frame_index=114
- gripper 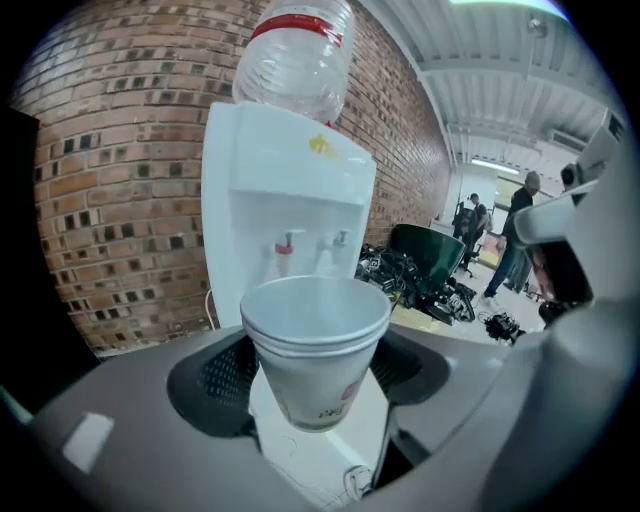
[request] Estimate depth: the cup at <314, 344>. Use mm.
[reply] Around 46 millimeters
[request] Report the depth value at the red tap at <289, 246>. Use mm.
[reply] Around 189 millimeters
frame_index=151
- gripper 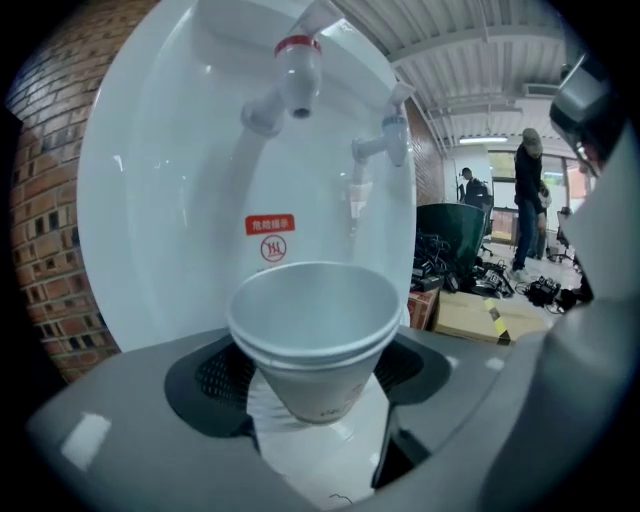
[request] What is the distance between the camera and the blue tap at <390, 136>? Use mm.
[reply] Around 112 millimeters
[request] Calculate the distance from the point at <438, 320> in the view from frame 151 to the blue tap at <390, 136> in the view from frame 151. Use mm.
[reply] Around 588 millimeters
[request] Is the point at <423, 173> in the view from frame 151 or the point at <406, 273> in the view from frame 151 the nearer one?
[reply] The point at <406, 273> in the view from frame 151
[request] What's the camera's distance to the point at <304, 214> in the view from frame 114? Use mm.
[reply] Around 204 millimeters
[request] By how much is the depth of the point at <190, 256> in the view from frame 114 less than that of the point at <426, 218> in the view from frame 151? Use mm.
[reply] 569 millimeters
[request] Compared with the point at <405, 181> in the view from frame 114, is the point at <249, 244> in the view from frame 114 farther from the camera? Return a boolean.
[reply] False
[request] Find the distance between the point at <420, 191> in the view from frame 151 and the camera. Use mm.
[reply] Around 1500 millimeters
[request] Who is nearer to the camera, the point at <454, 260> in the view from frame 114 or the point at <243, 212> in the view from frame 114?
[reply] The point at <243, 212> in the view from frame 114
